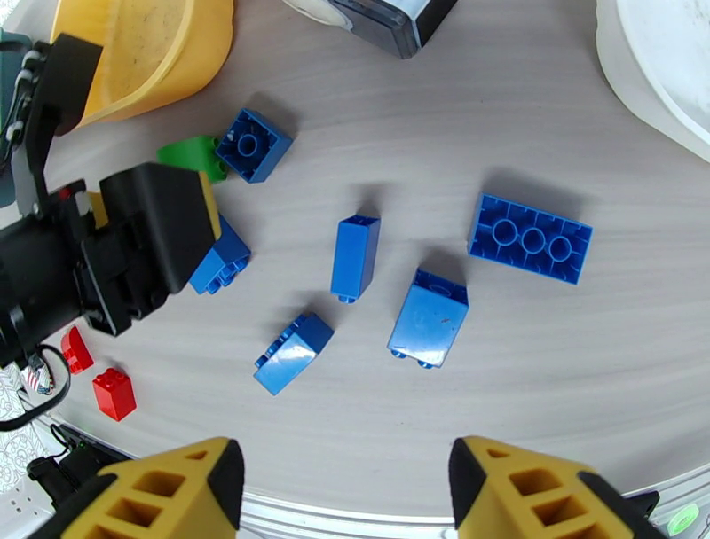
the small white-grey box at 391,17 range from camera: 13.0 centimeters
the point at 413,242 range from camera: 20.7 centimeters
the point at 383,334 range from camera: 22.6 centimeters
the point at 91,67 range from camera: 12.2 centimeters
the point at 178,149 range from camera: 19.9 centimeters
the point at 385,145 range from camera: 19.7 centimeters
